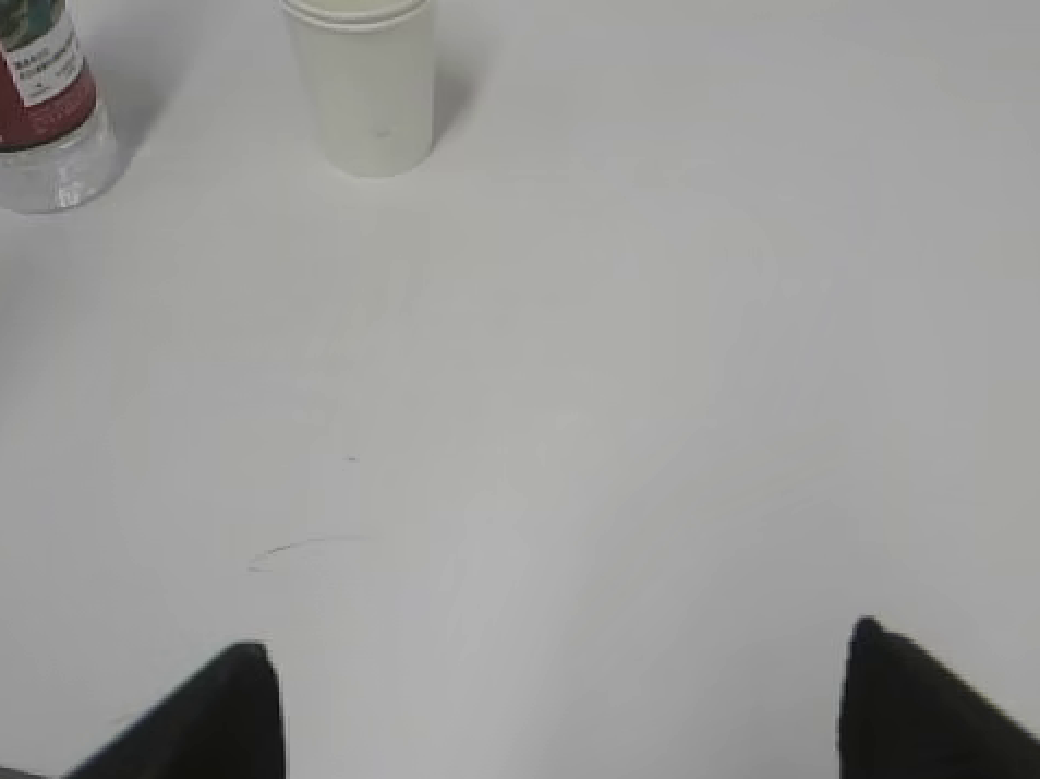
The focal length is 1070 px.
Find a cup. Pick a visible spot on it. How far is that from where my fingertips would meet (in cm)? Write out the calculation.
Where the fingertips would meet: pixel (563, 708), depth: about 12.1 cm
Cup: pixel (369, 84), depth: about 46.3 cm
Forward = object depth - fingertip depth = 46.3 - 12.1 = 34.2 cm
Right of the fingertips: about -8.7 cm
Down from the fingertips: about -19.8 cm
Straight-line distance = sqrt(forward^2 + right^2 + down^2) = sqrt(34.2^2 + (-8.7)^2 + (-19.8)^2) = 40.5 cm
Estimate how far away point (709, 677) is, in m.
0.368
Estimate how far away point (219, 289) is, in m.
0.462
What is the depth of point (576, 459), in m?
0.419
